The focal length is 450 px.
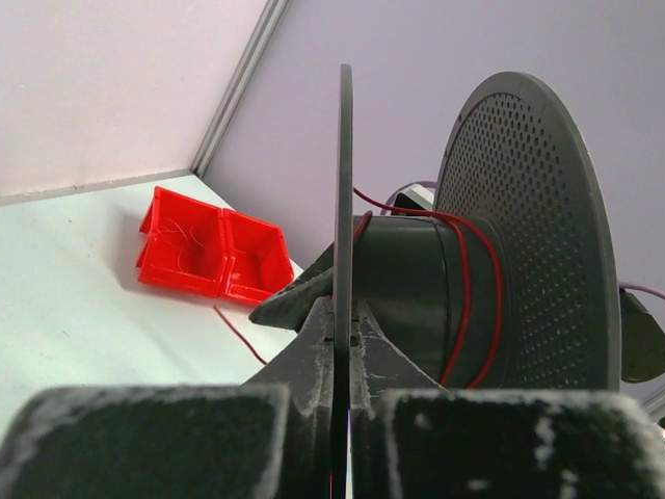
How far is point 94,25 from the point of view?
0.627 metres

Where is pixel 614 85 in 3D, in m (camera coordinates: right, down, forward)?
(0.457, -0.265, 0.701)

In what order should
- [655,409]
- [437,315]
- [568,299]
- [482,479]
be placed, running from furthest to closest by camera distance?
[655,409] → [437,315] → [568,299] → [482,479]

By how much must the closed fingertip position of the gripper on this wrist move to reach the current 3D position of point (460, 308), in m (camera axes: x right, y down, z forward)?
(0.041, 0.002, 0.007)

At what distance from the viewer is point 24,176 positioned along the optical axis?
0.702 m

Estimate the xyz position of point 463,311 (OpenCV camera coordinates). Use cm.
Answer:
(4.6, 2.2, 15.5)

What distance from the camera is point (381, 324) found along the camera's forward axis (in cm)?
15.9

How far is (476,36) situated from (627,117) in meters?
0.284

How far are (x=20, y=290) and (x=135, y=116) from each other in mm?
373

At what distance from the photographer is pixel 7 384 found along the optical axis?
0.488m

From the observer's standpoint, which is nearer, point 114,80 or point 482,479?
point 482,479

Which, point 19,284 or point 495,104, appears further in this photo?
point 19,284

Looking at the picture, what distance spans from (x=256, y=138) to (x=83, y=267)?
47.7 centimetres

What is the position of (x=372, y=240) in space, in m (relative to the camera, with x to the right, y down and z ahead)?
(0.015, -0.003, 0.168)

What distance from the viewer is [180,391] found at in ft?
0.115

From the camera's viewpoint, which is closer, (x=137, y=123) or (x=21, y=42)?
(x=21, y=42)

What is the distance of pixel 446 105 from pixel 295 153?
0.332 metres

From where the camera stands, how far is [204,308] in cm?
72.4

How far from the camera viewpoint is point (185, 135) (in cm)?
96.8

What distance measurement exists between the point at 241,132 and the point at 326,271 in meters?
0.751

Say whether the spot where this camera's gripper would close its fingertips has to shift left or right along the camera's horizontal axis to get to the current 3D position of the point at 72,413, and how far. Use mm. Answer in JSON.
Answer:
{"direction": "left", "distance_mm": 24}

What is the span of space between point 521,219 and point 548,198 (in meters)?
0.016

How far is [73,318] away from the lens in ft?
1.928

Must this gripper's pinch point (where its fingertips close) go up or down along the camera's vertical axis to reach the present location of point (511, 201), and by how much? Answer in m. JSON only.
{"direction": "up", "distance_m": 0.035}

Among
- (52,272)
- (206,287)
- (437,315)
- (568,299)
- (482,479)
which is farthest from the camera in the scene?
(206,287)

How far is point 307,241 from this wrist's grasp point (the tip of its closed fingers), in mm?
865

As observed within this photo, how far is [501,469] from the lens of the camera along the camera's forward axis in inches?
1.19
